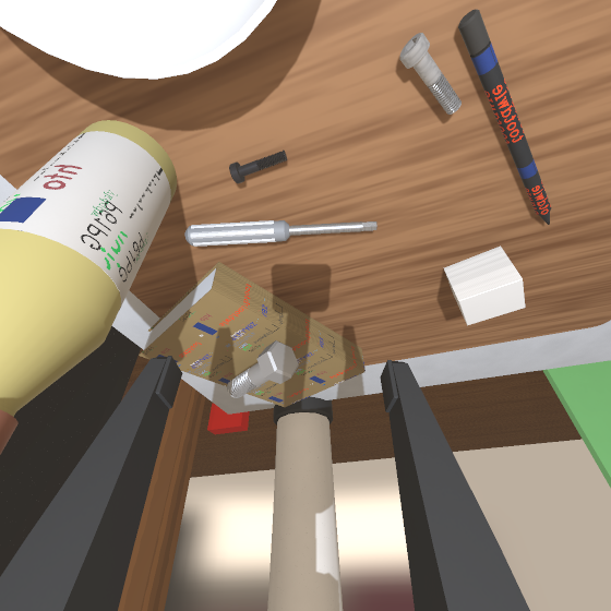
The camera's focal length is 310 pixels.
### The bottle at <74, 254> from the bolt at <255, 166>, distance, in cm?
about 10.7 centimetres

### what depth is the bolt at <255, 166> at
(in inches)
about 7.0 inches

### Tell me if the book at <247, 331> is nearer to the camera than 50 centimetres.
yes

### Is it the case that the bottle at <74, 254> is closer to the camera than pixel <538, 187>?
yes

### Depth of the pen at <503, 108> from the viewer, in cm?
about 15.8 centimetres

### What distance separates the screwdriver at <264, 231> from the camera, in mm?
about 207 millimetres

